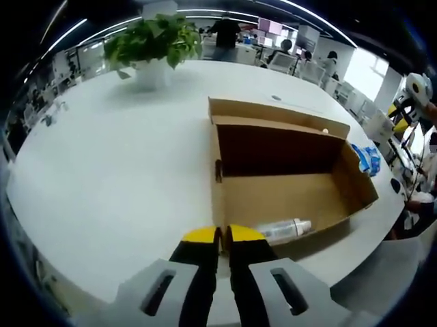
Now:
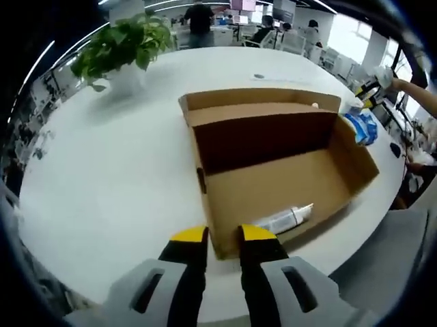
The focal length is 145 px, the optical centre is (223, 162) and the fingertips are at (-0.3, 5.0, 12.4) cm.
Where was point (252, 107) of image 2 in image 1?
[270, 123]
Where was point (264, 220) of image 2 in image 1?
[267, 227]
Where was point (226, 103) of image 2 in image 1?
[244, 116]
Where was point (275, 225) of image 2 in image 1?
[277, 234]
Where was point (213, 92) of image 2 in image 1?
[235, 102]
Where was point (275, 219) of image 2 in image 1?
[278, 228]
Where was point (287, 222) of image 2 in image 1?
[288, 232]
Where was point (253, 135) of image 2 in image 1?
[269, 145]
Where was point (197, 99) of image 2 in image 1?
[220, 105]
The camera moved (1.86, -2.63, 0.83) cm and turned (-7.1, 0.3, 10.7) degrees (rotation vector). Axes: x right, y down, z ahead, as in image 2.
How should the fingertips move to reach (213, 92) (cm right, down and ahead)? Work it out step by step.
Same point in image 1: (235, 102)
Lens distortion: too large to triangulate
Estimated depth ≈ 29.7 cm
Right of the camera ≈ -2.3 cm
Down from the camera ≈ -15.6 cm
Offset = (right, down, depth) - fingertips = (-2.3, -15.6, 29.7) - (-0.3, 5.0, 12.4) = (-2.0, -20.6, 17.3) cm
Between the fingers? no
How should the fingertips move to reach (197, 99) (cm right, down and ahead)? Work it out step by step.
Same point in image 1: (220, 105)
Lens distortion: too large to triangulate
Estimated depth ≈ 29.6 cm
Right of the camera ≈ -5.8 cm
Down from the camera ≈ -13.9 cm
Offset = (right, down, depth) - fingertips = (-5.8, -13.9, 29.6) - (-0.3, 5.0, 12.4) = (-5.5, -18.9, 17.2) cm
Between the fingers? no
